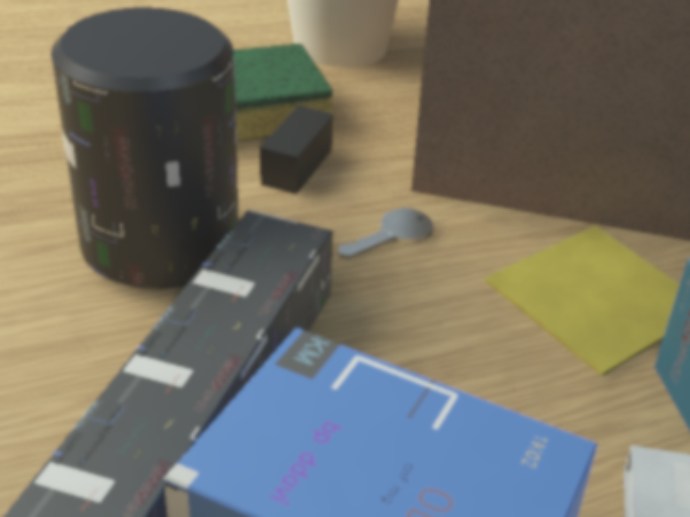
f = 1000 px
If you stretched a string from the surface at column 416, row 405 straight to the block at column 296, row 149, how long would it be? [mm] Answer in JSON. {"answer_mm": 229}
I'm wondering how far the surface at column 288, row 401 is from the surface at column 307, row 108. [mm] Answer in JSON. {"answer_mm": 266}
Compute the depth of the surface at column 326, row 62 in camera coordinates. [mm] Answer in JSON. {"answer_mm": 659}
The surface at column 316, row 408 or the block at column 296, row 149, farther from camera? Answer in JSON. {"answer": "block at column 296, row 149"}
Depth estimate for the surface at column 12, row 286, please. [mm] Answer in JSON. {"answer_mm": 477}
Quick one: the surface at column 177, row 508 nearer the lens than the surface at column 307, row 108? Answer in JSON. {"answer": true}
